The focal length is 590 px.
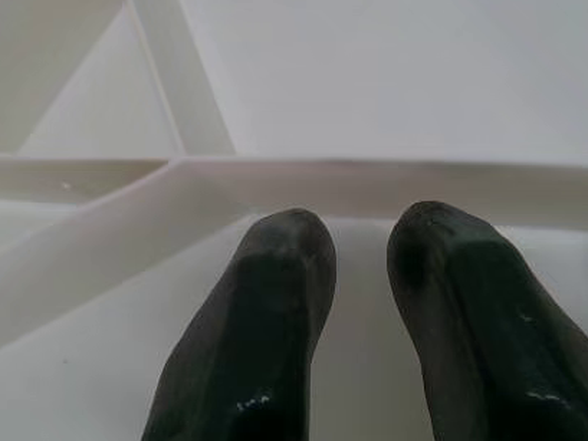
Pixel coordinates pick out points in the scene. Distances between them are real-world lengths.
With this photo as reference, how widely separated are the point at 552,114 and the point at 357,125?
1.61 inches

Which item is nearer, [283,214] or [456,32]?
[283,214]

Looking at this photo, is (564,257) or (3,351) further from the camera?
(3,351)

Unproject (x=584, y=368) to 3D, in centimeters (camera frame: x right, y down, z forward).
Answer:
(3.0, 1.5, 6.0)

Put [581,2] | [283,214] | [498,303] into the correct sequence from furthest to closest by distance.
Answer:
[581,2] → [283,214] → [498,303]

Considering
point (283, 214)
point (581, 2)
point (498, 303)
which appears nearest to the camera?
point (498, 303)

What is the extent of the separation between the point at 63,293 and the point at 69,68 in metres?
0.066

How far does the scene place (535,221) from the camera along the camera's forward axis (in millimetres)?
119

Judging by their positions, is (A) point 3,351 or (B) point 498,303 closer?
(B) point 498,303

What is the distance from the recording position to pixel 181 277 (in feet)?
0.435

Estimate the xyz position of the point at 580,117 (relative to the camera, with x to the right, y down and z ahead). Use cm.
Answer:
(5.7, -2.1, 11.5)

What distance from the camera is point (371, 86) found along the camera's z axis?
0.134m

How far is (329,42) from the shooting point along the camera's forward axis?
0.144m

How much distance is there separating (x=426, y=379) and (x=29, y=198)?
4.76 inches

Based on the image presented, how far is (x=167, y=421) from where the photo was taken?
6.2cm

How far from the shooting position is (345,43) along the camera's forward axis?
0.466 ft

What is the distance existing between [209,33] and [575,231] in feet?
0.343

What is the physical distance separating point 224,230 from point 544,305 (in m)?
0.079

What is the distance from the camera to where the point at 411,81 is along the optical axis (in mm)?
132

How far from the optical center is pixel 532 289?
0.069 meters

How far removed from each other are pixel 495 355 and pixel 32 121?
14.5cm

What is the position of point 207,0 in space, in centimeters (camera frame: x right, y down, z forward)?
(-2.4, -6.2, 16.3)

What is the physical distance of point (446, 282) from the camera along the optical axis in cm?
7.1
